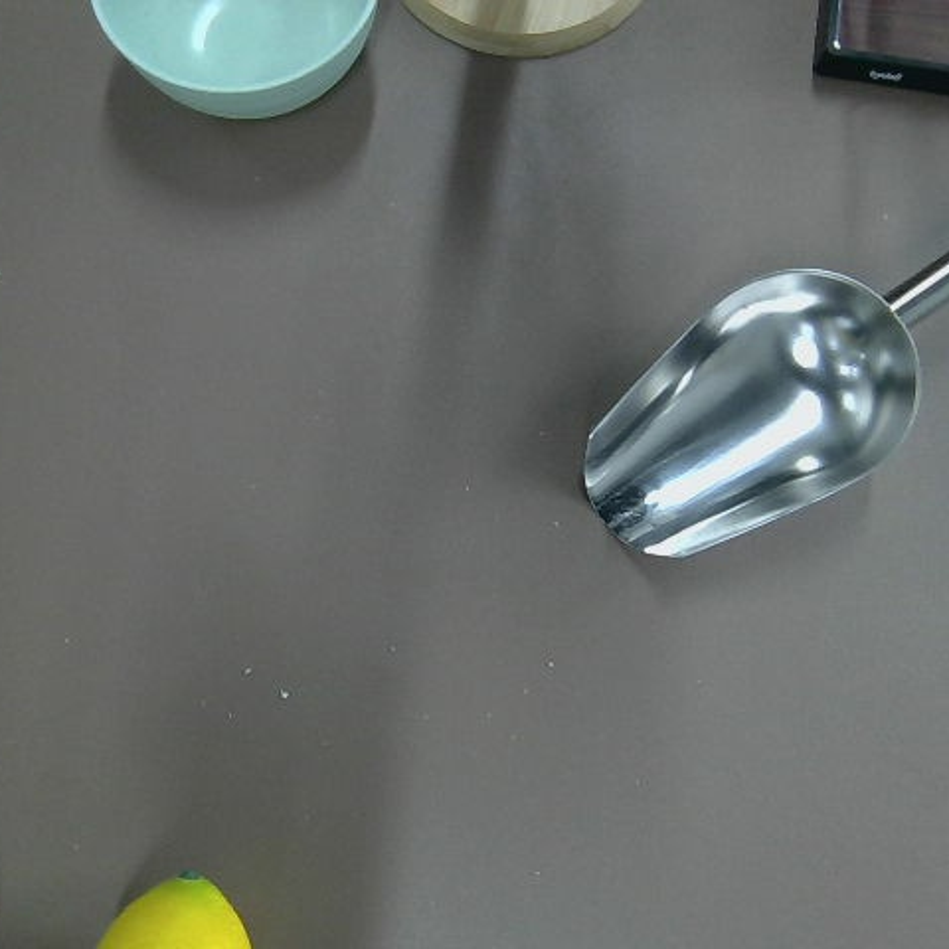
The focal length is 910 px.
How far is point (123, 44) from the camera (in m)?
0.411
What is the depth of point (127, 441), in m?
0.426
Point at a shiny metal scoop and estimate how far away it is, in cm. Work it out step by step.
Position in the image: (762, 424)
Edge pixels: (793, 270), (886, 455)
Apparent span = sqrt((886 - 793)^2 + (455 - 270)^2) = 207 px
Physical span: about 8.9 cm
Depth = focal length * physical span / apparent span = 910 * 8.9 / 207 = 39.1 cm
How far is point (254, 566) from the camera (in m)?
0.414
